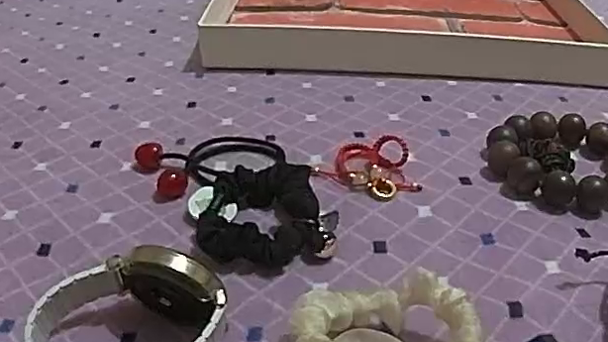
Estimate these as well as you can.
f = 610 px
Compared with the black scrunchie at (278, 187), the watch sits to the left in the photo.
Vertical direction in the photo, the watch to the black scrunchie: up.
